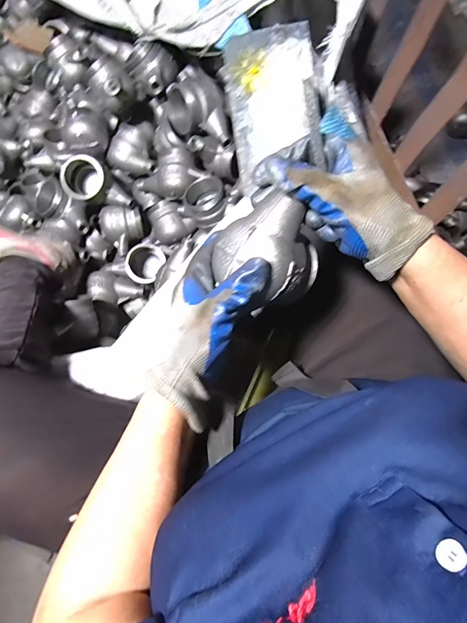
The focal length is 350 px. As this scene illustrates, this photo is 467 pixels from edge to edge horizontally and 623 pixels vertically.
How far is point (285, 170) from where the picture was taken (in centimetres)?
27.8

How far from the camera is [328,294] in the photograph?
19.49 inches

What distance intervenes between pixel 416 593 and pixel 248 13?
0.64 m

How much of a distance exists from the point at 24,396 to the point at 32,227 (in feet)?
1.89

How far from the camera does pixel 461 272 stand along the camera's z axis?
0.28 meters

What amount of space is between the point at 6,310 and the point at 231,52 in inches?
18.29

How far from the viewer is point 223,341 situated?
291mm

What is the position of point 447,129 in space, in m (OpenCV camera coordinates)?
(0.595, -0.506, 0.985)

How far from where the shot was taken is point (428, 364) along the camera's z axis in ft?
1.28

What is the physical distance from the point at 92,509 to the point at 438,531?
0.24 metres

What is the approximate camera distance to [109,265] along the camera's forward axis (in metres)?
0.73

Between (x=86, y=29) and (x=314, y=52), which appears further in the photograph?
(x=86, y=29)

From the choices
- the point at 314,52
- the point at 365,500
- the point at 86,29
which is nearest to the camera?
the point at 365,500

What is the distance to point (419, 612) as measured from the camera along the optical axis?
136 millimetres

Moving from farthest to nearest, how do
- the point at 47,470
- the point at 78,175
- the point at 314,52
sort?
1. the point at 78,175
2. the point at 314,52
3. the point at 47,470

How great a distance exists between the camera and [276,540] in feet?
0.58

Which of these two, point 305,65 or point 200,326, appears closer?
point 200,326

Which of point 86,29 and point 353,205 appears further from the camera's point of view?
point 86,29

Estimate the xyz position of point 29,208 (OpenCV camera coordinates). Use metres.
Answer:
(-0.461, -0.232, 0.801)

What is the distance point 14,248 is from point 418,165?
998mm

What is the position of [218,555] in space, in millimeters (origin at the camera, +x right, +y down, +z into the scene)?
(-8, 128, 186)

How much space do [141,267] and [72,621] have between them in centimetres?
62.9

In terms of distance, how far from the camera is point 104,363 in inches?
18.89
